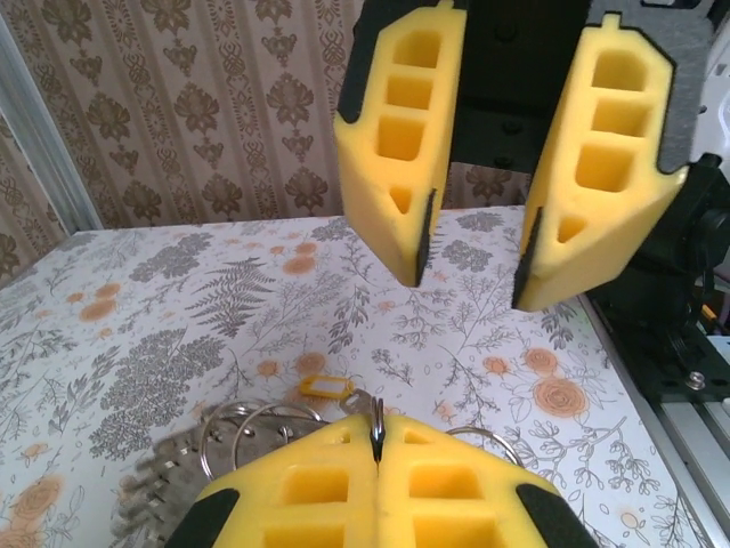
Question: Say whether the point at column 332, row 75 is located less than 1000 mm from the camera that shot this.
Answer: Yes

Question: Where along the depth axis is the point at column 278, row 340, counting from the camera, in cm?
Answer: 43.7 cm

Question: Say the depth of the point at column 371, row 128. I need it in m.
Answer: 0.100 m

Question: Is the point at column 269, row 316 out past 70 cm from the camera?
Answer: No

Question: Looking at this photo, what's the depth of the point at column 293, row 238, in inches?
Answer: 24.2 in

